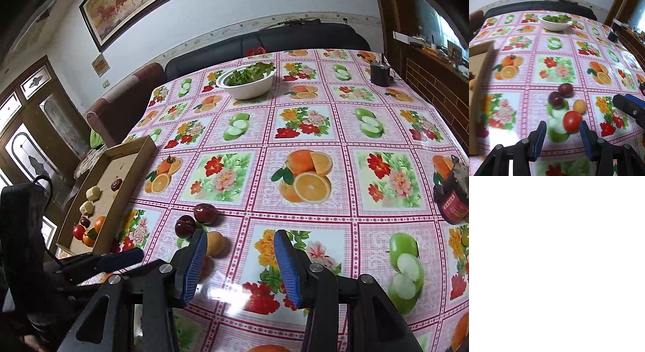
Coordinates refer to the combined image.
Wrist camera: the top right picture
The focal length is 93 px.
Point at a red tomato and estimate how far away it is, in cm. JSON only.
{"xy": [571, 121], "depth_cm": 13.6}
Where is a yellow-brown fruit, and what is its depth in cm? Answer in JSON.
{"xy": [579, 106], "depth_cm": 15.8}
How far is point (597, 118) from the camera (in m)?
0.176
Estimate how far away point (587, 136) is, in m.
0.085
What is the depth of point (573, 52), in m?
0.266
